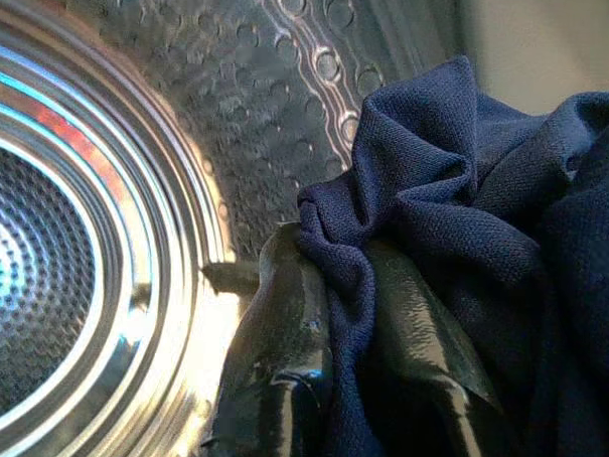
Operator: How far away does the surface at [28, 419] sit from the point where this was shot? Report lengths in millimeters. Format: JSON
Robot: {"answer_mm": 440}
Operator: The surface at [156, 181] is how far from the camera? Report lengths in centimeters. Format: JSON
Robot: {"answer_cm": 49.8}
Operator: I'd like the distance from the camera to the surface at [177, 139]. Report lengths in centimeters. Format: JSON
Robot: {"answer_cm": 48.8}
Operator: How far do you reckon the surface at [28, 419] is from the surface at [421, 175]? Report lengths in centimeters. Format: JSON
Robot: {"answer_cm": 52.7}
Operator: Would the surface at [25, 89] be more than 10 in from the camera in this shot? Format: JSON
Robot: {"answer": true}
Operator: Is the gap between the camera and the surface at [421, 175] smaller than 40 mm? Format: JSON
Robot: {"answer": false}
